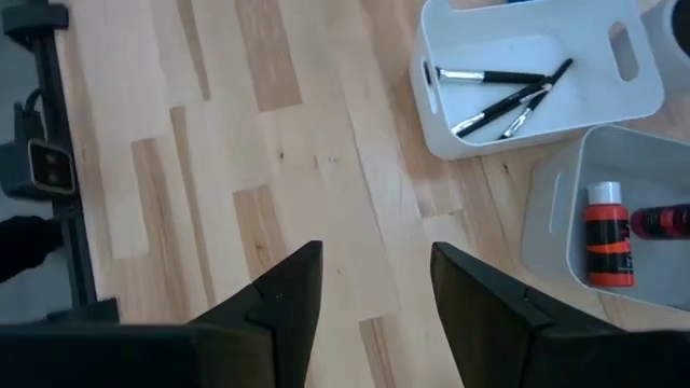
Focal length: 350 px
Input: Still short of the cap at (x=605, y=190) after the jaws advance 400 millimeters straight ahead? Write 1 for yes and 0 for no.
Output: 0
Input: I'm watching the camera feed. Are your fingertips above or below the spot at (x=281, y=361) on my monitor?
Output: Above.
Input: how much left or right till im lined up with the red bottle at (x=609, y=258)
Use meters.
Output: 0.236 meters right.
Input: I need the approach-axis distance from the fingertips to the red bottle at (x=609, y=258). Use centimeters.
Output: 18.8 centimeters.
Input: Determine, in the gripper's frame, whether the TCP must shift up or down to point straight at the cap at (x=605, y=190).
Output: Down.
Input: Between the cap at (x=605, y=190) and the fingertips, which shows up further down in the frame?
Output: The fingertips.
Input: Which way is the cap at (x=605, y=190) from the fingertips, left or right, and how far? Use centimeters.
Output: 24.2 centimeters right.
